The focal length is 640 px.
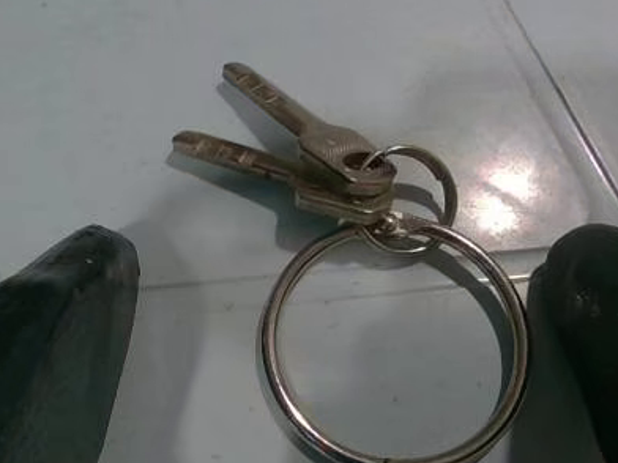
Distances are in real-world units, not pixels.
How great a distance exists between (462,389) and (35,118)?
9.2 cm

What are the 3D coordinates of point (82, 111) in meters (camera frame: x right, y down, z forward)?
(-0.044, -0.023, 0.124)

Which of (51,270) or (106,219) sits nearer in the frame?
(51,270)

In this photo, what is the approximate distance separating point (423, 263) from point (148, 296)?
0.152 feet

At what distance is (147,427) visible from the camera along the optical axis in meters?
0.10

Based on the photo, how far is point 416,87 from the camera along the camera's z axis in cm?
13.0

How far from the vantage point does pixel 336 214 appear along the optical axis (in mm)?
104

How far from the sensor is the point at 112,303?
8.4 cm

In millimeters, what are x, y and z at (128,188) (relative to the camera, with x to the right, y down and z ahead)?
(-33, -8, 116)

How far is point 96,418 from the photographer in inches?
3.16

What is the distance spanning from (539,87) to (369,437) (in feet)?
0.26

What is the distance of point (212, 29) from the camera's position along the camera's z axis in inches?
5.29

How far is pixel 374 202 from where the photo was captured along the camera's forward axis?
10.3cm

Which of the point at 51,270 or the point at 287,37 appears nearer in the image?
the point at 51,270

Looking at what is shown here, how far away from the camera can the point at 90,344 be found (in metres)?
0.08

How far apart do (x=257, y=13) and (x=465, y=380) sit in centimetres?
8.6

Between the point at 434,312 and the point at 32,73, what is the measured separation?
3.58 inches

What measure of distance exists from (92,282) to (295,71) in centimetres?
6.7

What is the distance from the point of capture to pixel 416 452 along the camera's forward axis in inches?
3.76

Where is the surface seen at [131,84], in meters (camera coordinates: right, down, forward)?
(-0.035, -0.029, 0.127)
